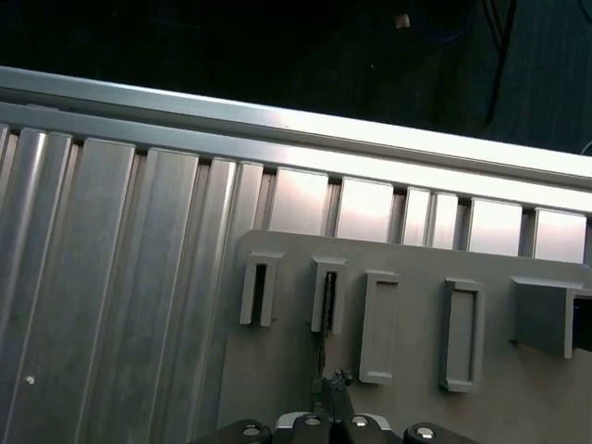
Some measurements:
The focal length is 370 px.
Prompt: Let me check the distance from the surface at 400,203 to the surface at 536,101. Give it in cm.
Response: 114

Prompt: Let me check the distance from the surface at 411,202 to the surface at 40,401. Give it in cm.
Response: 24

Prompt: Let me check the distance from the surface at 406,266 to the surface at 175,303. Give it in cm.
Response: 13

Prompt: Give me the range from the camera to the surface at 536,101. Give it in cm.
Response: 108

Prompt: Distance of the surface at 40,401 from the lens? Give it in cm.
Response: 21

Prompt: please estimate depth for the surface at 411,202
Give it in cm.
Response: 22

